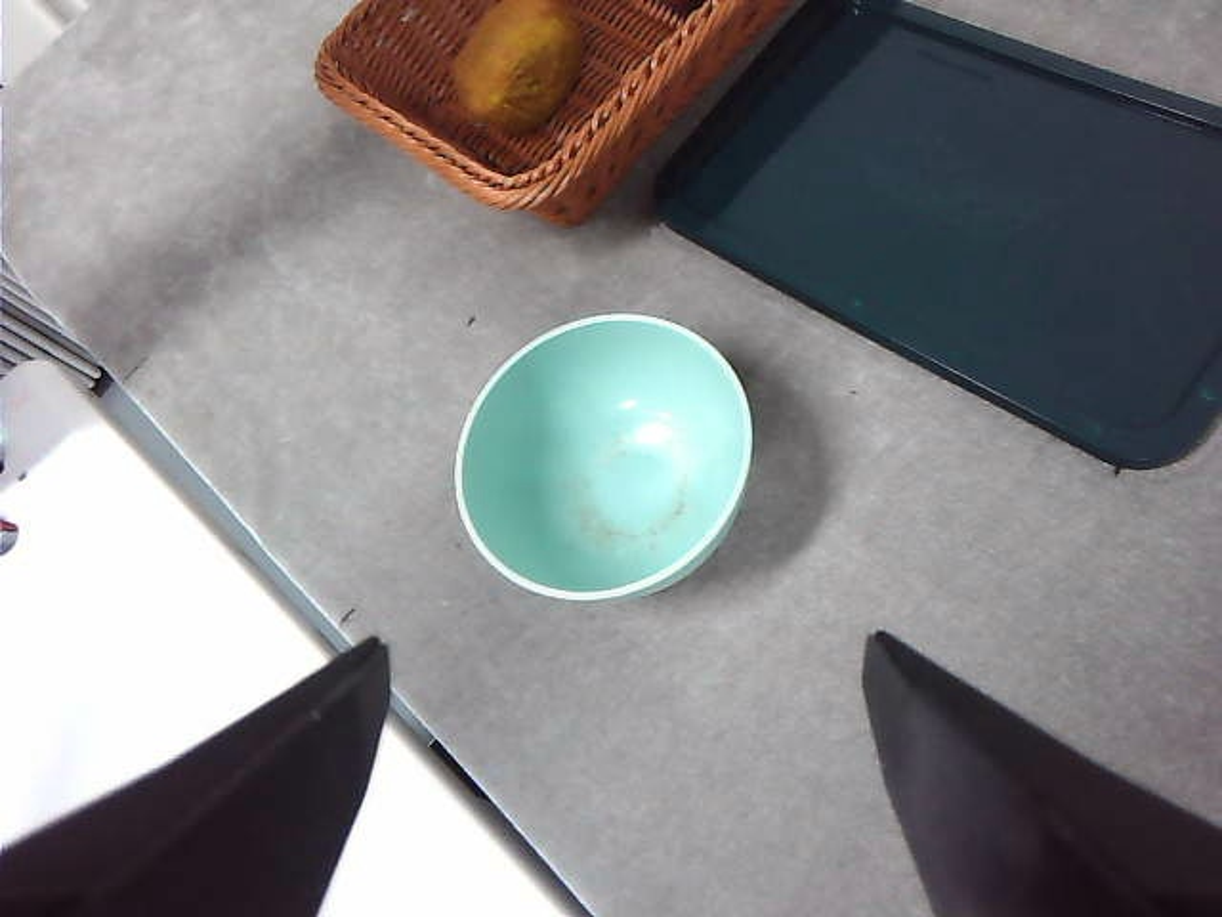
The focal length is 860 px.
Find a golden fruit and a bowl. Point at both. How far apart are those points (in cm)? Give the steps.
Golden fruit: at (518, 58), depth ≈ 44.2 cm
Bowl: at (606, 457), depth ≈ 38.8 cm
Difference across the image ≈ 20.9 cm
Depth difference = 44.2 - 38.8 = 5.4 cm
Total distance = sqrt(difference across the image^2 + depth difference^2) = sqrt(20.9^2 + 5.4^2) = 21.6 cm
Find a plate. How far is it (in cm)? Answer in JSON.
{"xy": [974, 213], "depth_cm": 38.3}
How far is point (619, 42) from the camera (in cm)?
47.9
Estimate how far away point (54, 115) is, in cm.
62.5
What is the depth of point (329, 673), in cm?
10.8
